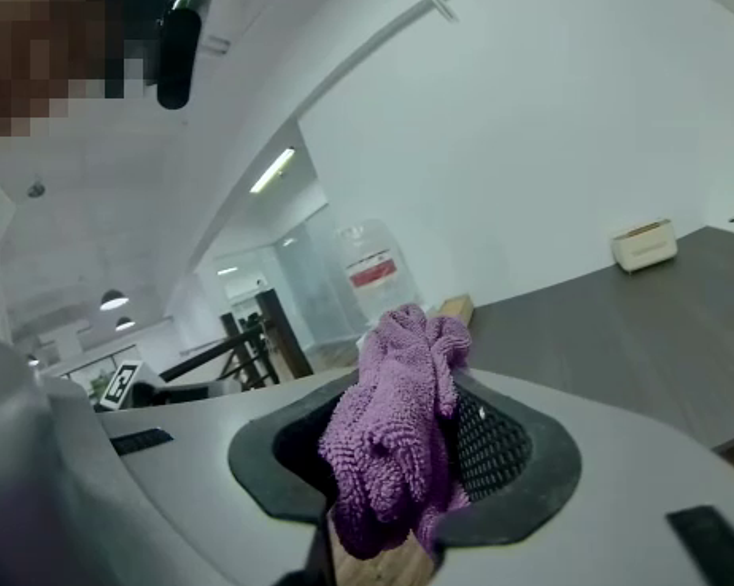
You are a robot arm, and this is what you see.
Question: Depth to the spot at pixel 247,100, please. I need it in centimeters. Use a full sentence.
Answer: The distance between the lens and the spot at pixel 247,100 is 136.2 cm.

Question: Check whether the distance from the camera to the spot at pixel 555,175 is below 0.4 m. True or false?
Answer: False

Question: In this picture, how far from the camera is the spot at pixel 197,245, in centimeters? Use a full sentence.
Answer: The spot at pixel 197,245 appears at a camera distance of 265.2 cm.

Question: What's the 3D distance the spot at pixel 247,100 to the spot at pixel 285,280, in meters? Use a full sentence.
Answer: The spot at pixel 247,100 and the spot at pixel 285,280 sit about 3.810 m from each other.

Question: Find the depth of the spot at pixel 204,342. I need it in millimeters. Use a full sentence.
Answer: Relative to the camera, the spot at pixel 204,342 sits at a depth of 4537 mm.

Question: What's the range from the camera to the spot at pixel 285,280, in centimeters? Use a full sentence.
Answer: From where the picture was taken, the spot at pixel 285,280 is about 492.5 cm away.

